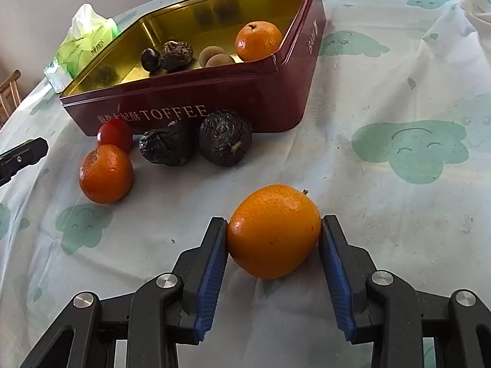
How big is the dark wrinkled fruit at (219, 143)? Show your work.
Physical span ≈ 3.1 cm
Edge pixels: (207, 159), (240, 116)
Span in the image = sqrt((240 - 207)^2 + (159 - 116)^2) = 54 px
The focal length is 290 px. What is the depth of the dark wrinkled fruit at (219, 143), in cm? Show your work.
Distance = focal length * physical span / span in the image = 290 * 3.1 / 54 = 16.6 cm
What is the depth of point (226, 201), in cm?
15.2
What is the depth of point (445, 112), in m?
0.15
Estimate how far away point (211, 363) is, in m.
0.10
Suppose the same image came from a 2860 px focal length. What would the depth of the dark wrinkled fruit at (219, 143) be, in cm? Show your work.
Distance = focal length * physical span / span in the image = 2860 * 3.1 / 54 = 164.2 cm
